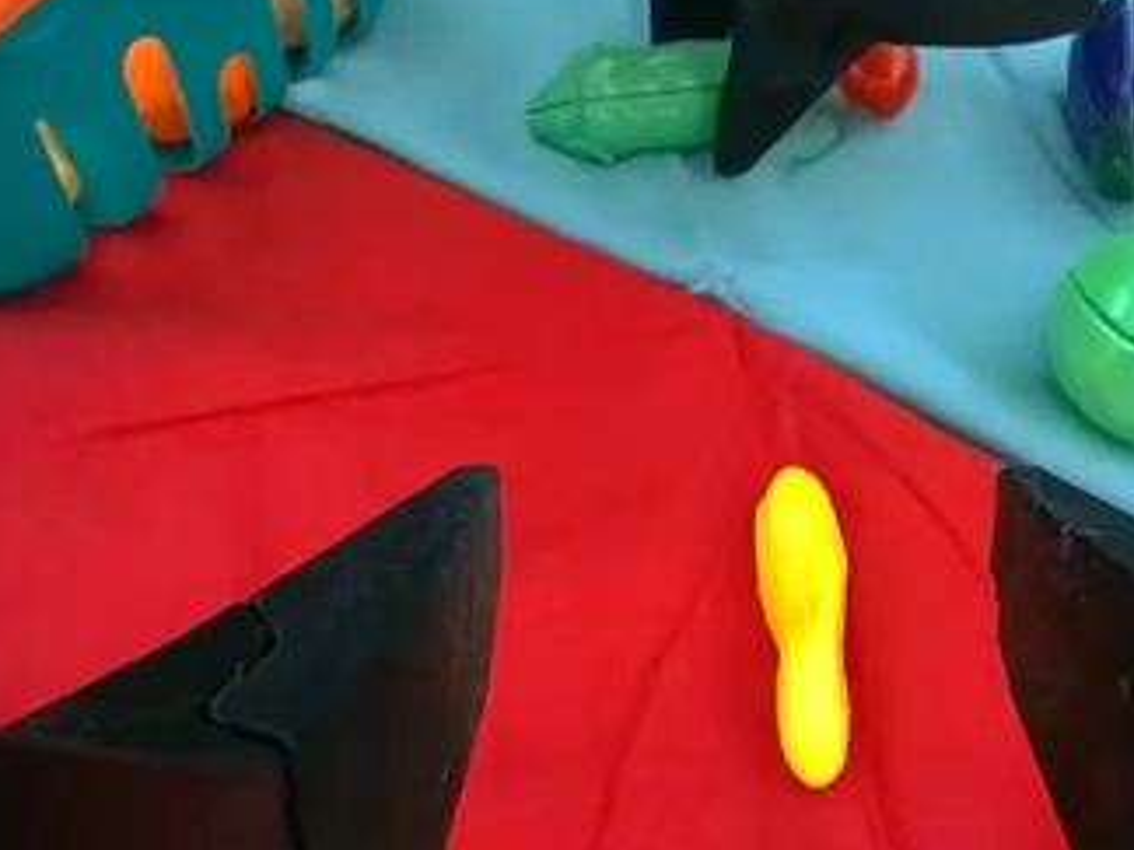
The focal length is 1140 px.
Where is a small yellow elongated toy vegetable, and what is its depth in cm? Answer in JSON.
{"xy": [796, 522], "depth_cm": 22.8}
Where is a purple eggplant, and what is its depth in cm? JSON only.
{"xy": [1132, 131], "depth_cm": 30.5}
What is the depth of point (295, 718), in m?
0.060
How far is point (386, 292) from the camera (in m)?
0.299
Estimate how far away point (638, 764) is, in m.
0.206
